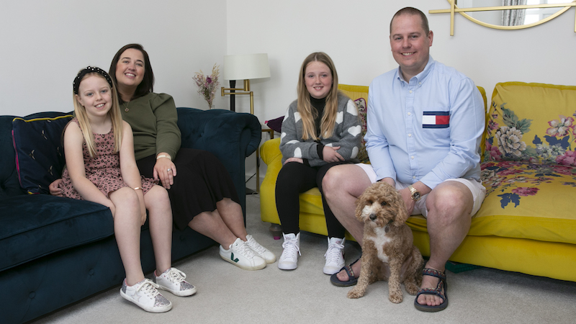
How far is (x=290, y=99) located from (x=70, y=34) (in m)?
1.66

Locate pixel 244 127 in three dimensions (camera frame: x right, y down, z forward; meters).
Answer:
(-0.23, -0.19, 2.31)

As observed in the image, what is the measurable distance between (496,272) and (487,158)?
0.71 meters

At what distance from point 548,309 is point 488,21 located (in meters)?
1.78

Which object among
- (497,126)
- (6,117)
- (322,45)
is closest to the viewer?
(6,117)

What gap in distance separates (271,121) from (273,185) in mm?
996

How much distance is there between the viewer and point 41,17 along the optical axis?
8.04 feet

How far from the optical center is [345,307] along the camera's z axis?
5.55 ft

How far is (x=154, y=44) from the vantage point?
316 centimetres

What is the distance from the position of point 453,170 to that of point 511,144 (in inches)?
32.6

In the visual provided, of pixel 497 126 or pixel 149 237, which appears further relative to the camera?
pixel 497 126

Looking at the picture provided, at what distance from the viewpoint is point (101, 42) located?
2.78m

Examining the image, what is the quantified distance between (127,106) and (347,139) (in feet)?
3.67

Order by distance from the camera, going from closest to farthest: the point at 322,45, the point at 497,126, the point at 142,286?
the point at 142,286 → the point at 497,126 → the point at 322,45

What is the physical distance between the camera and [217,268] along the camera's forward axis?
2.07m

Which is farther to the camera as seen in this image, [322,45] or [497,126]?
[322,45]

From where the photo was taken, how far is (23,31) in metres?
2.37

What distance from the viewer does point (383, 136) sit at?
2037 millimetres

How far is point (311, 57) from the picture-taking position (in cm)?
224

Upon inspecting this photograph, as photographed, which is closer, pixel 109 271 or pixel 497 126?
pixel 109 271

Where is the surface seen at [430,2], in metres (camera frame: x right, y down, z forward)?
(0.93, -1.04, 2.85)

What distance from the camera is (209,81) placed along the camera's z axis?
344 cm

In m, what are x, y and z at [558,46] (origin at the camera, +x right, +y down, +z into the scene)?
(1.58, -0.68, 2.54)
